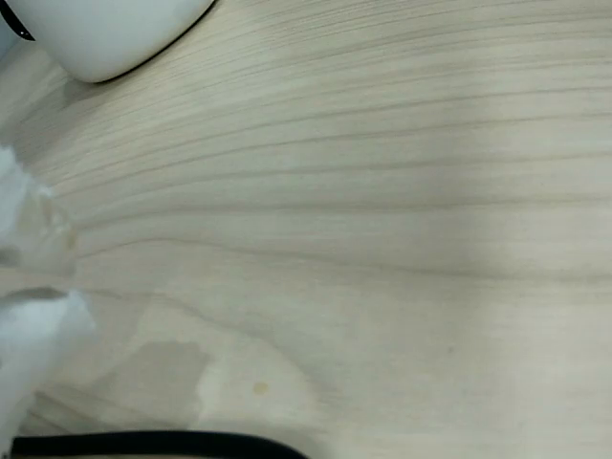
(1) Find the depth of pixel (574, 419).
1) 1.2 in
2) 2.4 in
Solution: 2
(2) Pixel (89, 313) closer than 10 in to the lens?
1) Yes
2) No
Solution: 1
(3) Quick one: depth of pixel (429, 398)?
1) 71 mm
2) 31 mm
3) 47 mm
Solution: 1
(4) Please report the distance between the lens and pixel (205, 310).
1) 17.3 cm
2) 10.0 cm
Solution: 2
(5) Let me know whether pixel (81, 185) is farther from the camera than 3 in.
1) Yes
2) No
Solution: 1
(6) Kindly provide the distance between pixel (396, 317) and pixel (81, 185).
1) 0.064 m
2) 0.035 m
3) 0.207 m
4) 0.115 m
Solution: 4
